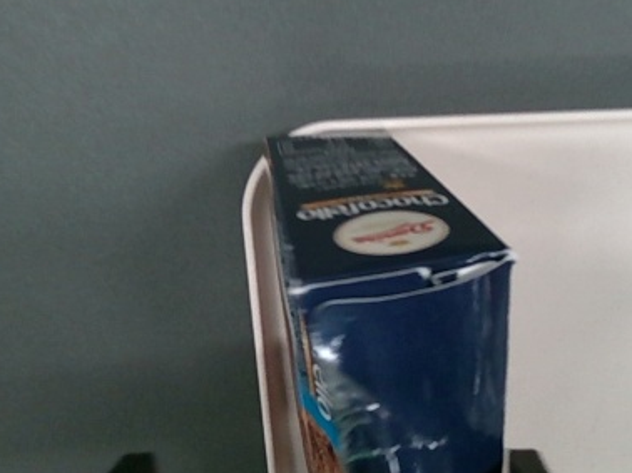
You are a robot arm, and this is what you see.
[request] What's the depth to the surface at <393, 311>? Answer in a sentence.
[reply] I'd estimate 10.5 centimetres.
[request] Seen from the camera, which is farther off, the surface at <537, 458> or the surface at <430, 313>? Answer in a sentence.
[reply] The surface at <537, 458> is deeper.
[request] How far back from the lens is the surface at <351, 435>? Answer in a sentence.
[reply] It's 11.0 centimetres away.
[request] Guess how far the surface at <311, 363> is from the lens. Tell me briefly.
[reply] Maybe 10.7 centimetres.
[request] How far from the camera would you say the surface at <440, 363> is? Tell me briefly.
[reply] Looks like 10.8 centimetres.
